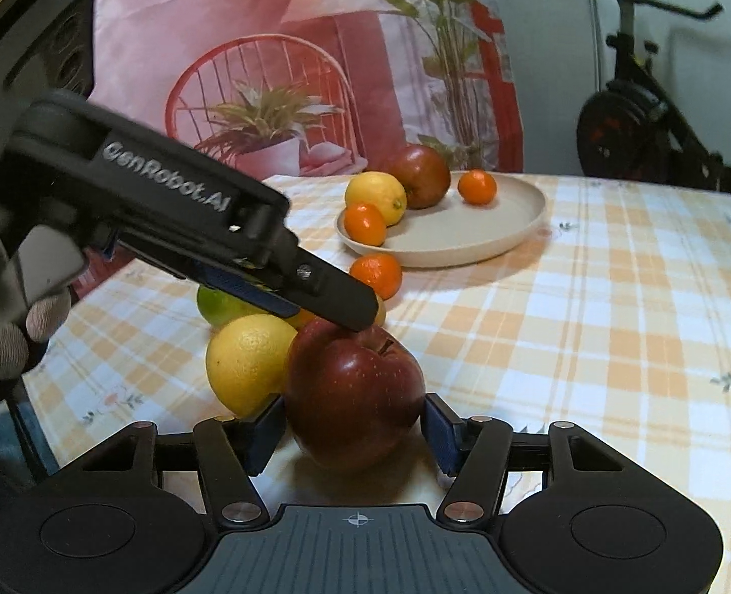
[request] Identify whichever of point x=396, y=261 and point x=100, y=65 lies farther from the camera.
a. point x=396, y=261 b. point x=100, y=65
[reply] b
[request] Point x=302, y=462 is how far from the camera?
a. 15.5 in b. 10.1 in c. 6.6 in
[reply] c
[request] Calculate the distance from point x=100, y=65 to point x=113, y=165.
a. 44.4 in b. 29.9 in
[reply] b
[request] Let me know the depth of point x=113, y=165.
a. 2.0 in b. 2.8 in
[reply] b
[request] From the camera, how far is point x=120, y=338?
a. 12.4 in b. 41.4 in c. 22.7 in
[reply] a
[request] What depth would a depth sensor at the camera report for point x=586, y=76?
a. 80.3 in b. 26.7 in c. 46.3 in
[reply] c
